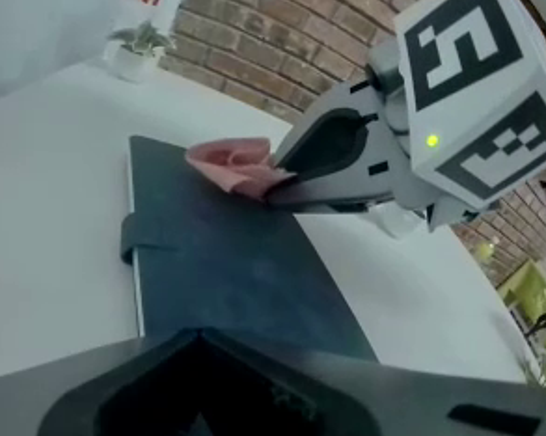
> Tell me how far into the scene the cloth at (x=233, y=164) sits, measured from the camera. In millimeters, please. Reply in plain English.
Along the camera's viewing axis, the cloth at (x=233, y=164) is 187mm out.
> Looking at this photo, is the notebook at (x=237, y=261) or the spot at (x=0, y=58) farther from where the picture was taken? Reply in plain English.
Seen from the camera, of the notebook at (x=237, y=261) and the spot at (x=0, y=58) the further one is the spot at (x=0, y=58).
> Which is further off, the spot at (x=399, y=202) or the spot at (x=232, y=228)? Reply in plain English.
Seen from the camera, of the spot at (x=399, y=202) and the spot at (x=232, y=228) the further one is the spot at (x=232, y=228).
> What depth would a depth sensor at the camera report for the spot at (x=151, y=95)? In millimeters, please. Reply in plain English.
From the lens, the spot at (x=151, y=95) is about 326mm away.
> Please tell me the depth of the spot at (x=235, y=315) as seen from the camera. In millimeters, please. Reply in plain English.
Relative to the camera, the spot at (x=235, y=315) sits at a depth of 140mm.
